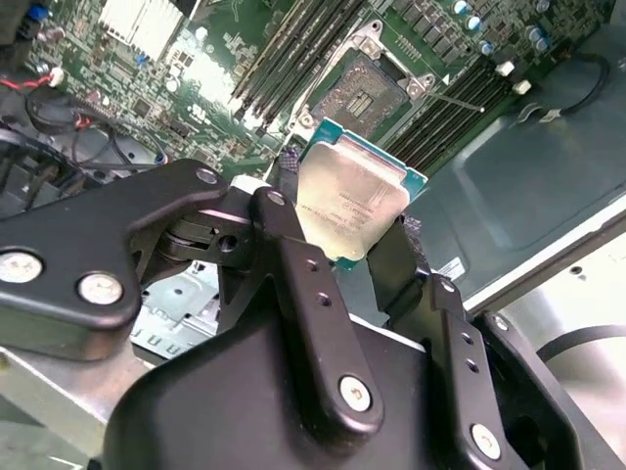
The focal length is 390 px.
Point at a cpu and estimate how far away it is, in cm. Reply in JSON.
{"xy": [353, 185], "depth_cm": 14.2}
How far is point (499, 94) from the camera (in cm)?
29.2
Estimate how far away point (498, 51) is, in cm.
26.6
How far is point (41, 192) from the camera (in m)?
0.270
